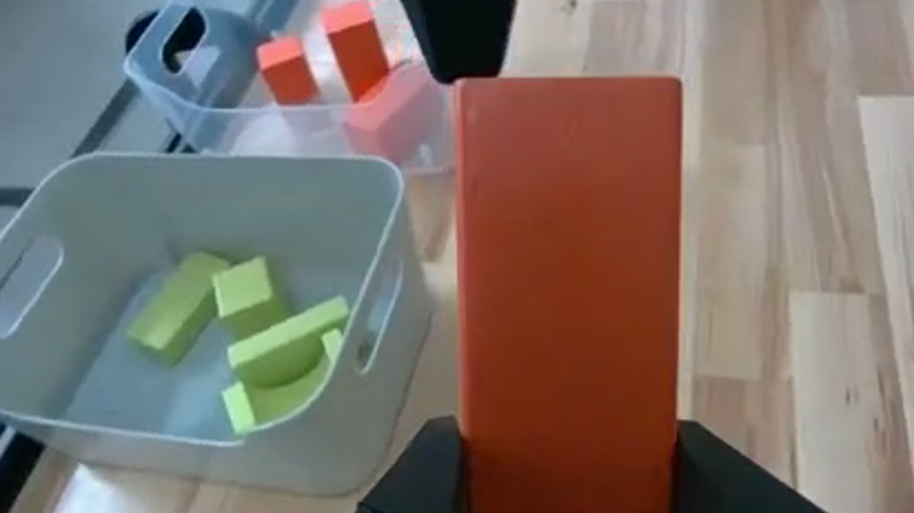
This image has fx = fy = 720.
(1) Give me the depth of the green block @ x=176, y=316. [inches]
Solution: 14.7
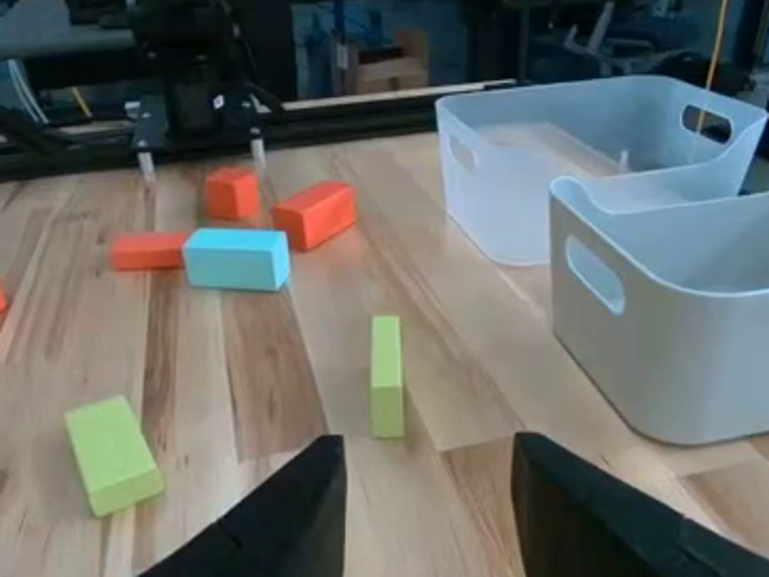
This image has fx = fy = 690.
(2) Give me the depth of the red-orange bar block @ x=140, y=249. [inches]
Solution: 18.8
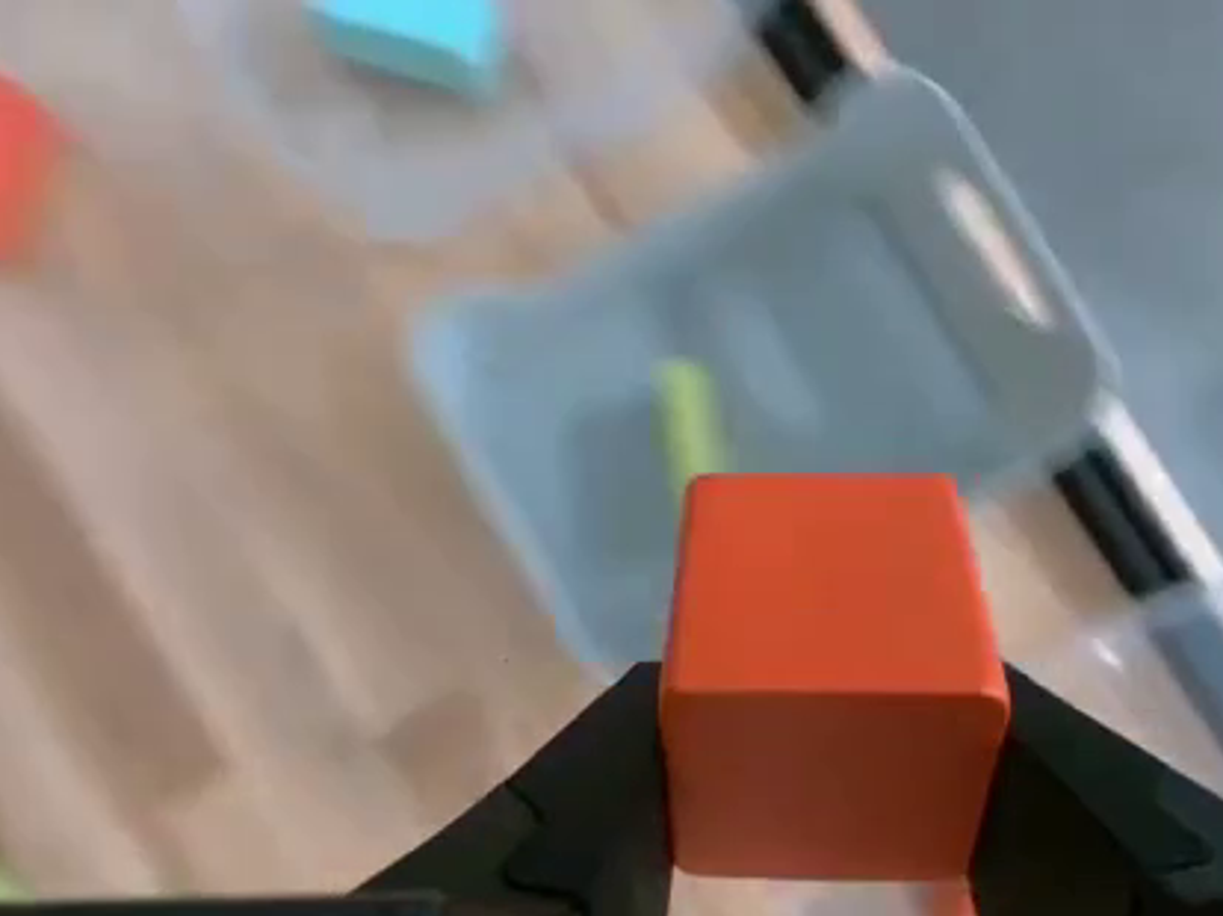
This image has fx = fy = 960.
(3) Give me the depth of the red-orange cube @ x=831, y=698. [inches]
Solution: 3.3
